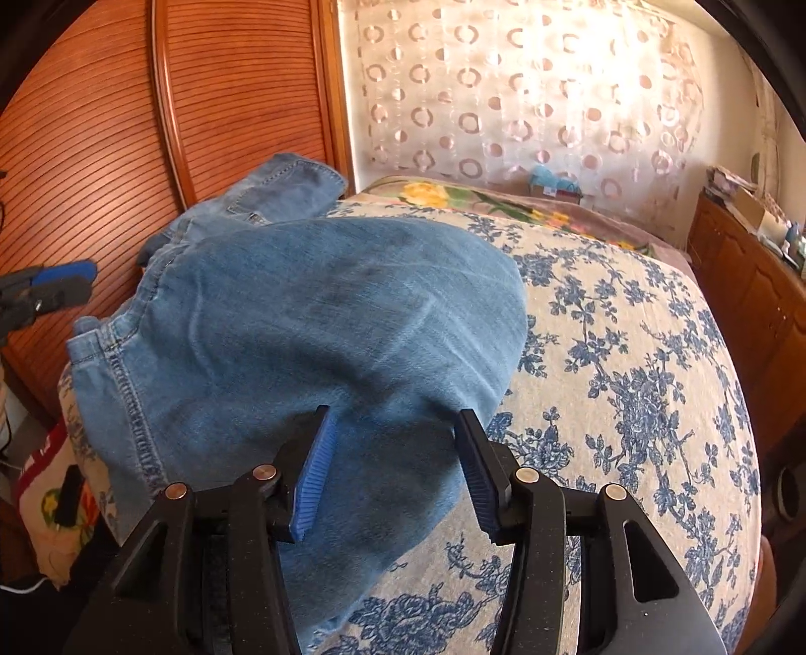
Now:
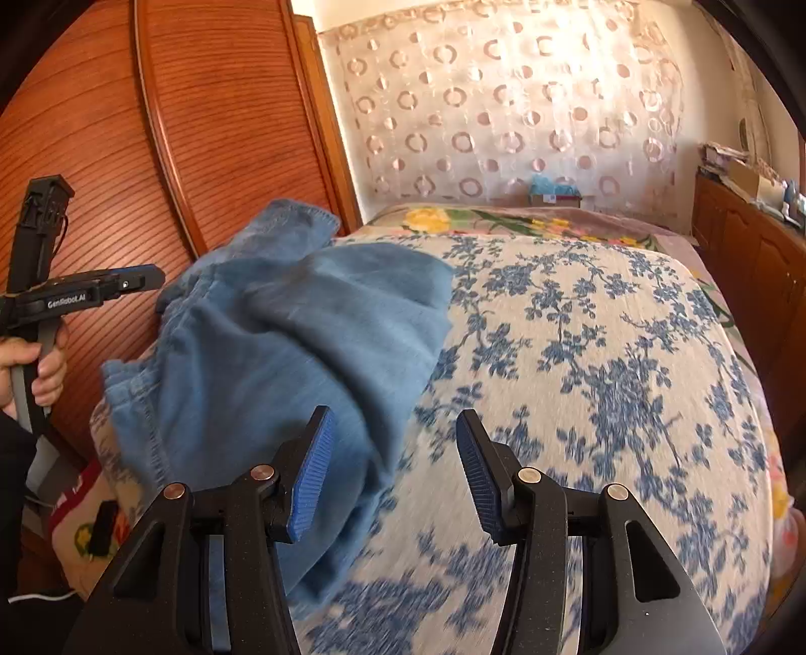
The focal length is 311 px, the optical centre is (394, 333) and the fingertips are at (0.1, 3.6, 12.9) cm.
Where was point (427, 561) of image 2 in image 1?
[458, 574]
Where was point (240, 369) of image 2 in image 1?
[237, 343]
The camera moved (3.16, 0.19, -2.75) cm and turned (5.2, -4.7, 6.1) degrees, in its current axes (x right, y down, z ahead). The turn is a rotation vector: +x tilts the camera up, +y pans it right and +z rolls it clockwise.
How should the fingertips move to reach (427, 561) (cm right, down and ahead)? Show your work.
Same point in image 1: (458, 574)
Lens distortion: too large to triangulate
Depth: about 11.9 cm
Right of the camera: about 1.6 cm
Down from the camera: about 10.9 cm
Offset = (right, down, depth) - fingertips = (1.6, 10.9, 11.9) - (0.1, 3.6, 12.9) = (1.5, 7.3, -1.0) cm
If I closed now, would that point be between the fingertips? no
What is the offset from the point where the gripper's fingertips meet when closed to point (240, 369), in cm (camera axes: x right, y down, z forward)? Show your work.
Same point in image 1: (237, 343)
Lens distortion: too large to triangulate
Depth: about 15.9 cm
Right of the camera: about -8.7 cm
Down from the camera: about 2.0 cm
Offset = (right, down, depth) - fingertips = (-8.7, 2.0, 15.9) - (0.1, 3.6, 12.9) = (-8.8, -1.6, 3.0) cm
If I closed now, would that point be between the fingertips? no
